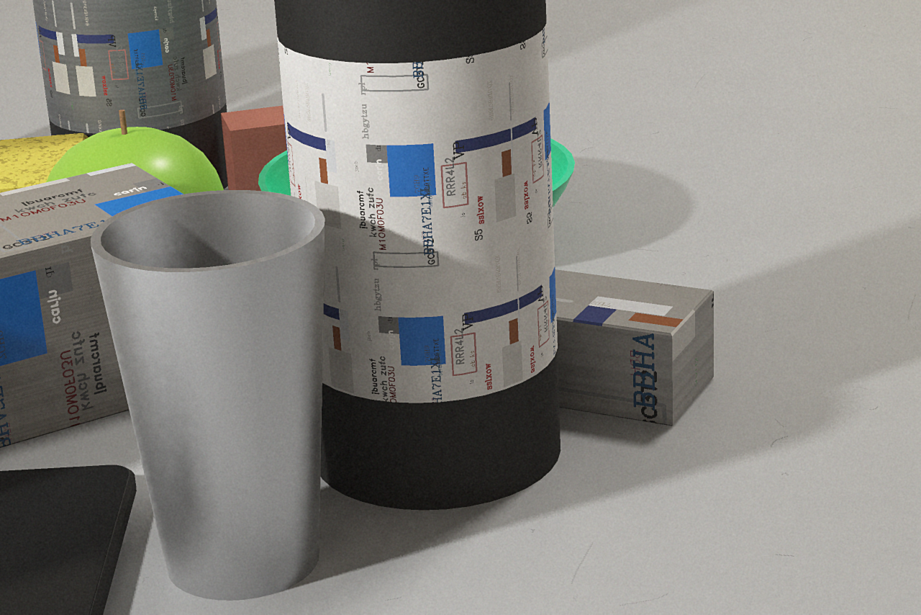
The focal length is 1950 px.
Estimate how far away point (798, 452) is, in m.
0.683
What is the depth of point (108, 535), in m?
0.635
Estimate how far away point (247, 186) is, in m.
0.945
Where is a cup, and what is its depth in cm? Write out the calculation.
Pixel: (223, 379)
Edge pixels: (201, 597), (208, 190)
Span in pixels = √((208 - 201)² + (597 - 190)²) = 407 px
Physical span ≈ 12.8 cm
Depth = focal length · physical span / span in pixels = 1950 · 12.8 / 407 = 61.3 cm
